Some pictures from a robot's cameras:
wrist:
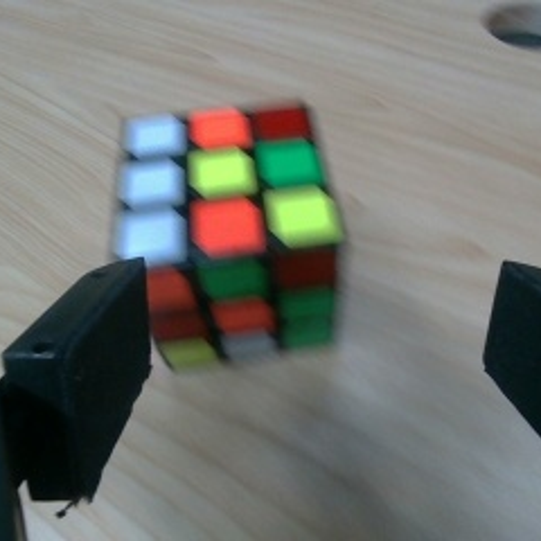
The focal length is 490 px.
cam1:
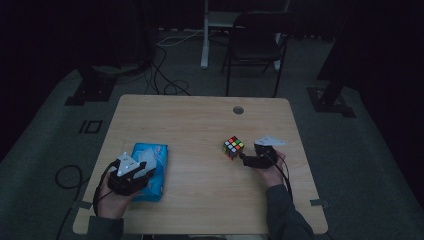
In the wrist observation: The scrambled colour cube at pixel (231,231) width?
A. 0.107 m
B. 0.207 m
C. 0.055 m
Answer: C. 0.055 m
